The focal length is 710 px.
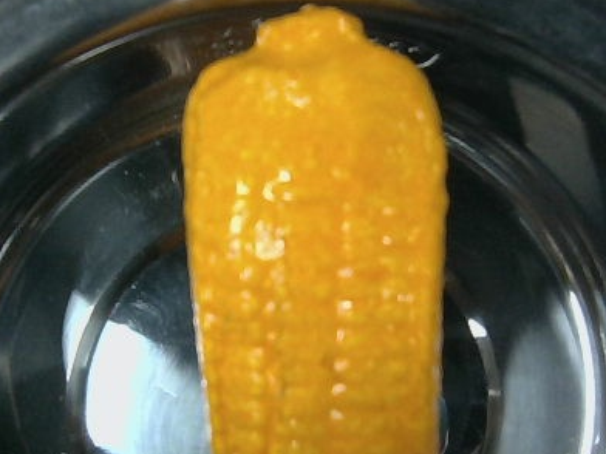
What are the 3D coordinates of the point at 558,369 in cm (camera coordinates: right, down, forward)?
(7.7, 4.3, 21.6)

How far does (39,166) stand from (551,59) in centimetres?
11.4

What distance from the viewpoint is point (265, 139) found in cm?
11.0

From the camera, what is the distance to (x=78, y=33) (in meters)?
0.14

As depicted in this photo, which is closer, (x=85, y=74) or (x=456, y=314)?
(x=85, y=74)

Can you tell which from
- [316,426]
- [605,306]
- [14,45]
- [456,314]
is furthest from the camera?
[456,314]

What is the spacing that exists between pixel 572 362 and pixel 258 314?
0.447ft

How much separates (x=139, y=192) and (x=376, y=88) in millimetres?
103

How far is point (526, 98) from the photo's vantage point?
16.9 cm

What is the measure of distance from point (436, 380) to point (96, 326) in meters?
0.13

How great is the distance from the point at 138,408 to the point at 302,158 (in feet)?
0.45

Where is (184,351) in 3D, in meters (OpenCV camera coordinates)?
(-0.037, 0.039, 0.219)

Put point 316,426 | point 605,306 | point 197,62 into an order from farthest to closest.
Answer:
point 605,306
point 197,62
point 316,426

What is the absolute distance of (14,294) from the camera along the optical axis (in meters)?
0.19

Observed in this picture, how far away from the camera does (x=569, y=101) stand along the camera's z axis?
162mm

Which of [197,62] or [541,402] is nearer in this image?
[197,62]

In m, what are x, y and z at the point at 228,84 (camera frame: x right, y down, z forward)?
(-0.012, -0.023, 0.114)

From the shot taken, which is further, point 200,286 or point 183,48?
point 183,48

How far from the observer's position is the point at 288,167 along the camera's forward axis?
0.358 feet

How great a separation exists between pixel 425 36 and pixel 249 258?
73 millimetres

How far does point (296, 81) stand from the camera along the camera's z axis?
11.1 centimetres

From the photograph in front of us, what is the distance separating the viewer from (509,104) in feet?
0.58

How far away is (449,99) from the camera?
185 millimetres
